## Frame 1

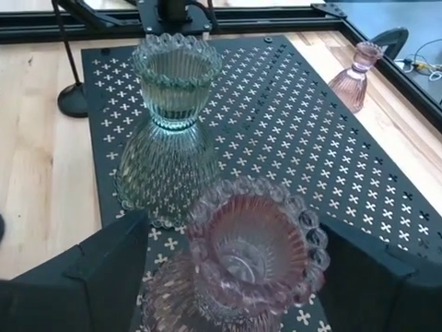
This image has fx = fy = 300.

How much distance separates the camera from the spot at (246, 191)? 9.1 cm.
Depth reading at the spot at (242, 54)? 30.4 cm.
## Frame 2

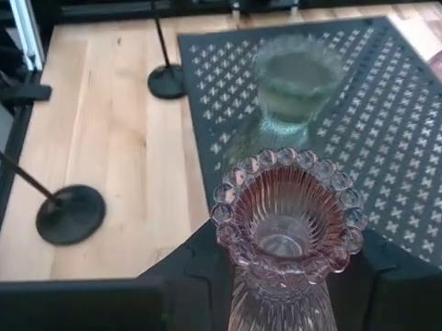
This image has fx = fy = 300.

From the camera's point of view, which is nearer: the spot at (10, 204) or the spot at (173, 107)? The spot at (10, 204).
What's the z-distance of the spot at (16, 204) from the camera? 34.7 cm.
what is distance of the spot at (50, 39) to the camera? 50.7 cm.
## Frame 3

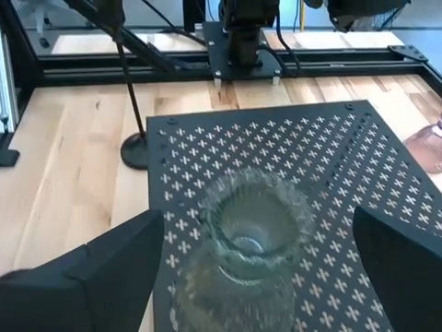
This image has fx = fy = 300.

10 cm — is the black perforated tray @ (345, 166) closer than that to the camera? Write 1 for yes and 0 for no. 0
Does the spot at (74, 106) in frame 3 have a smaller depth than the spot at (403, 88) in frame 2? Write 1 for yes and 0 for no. 0
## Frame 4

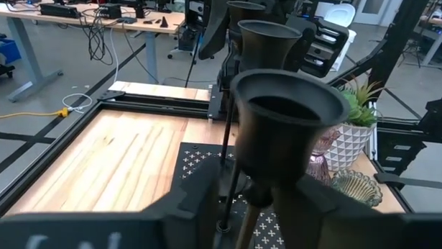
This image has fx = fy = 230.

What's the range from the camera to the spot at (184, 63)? 332.1 cm.
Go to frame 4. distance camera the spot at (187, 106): 70.5 cm.
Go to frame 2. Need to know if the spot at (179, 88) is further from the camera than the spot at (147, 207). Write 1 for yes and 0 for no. 1
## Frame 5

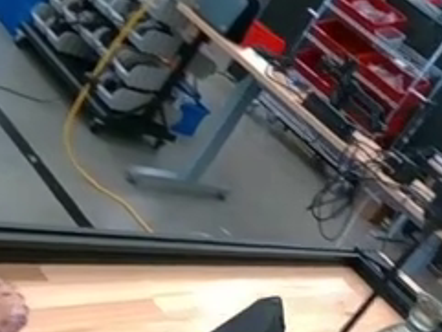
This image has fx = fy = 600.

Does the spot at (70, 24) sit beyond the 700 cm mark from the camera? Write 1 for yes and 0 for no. 0
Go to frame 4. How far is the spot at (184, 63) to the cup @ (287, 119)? 341.4 cm.
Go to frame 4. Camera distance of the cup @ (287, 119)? 6.3 cm.
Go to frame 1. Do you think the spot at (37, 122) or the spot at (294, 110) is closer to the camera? The spot at (294, 110).
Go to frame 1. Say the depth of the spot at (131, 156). 16.1 cm.
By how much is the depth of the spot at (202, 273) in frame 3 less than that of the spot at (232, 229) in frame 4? 8.4 cm.
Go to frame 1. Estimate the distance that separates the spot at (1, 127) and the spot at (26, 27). 23.3 cm.
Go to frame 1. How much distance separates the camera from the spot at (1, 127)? 36.8 cm.
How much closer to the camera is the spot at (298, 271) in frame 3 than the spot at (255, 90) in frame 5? 273.0 cm.
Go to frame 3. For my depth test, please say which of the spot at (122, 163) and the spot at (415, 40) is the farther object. The spot at (415, 40).
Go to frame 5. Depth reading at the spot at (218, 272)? 56.9 cm.
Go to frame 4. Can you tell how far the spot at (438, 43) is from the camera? 401.3 cm.
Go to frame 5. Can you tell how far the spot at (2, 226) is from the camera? 41.8 cm.
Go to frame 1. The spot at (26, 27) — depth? 49.1 cm.
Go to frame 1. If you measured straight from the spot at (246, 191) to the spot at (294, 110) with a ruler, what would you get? 18.7 cm.
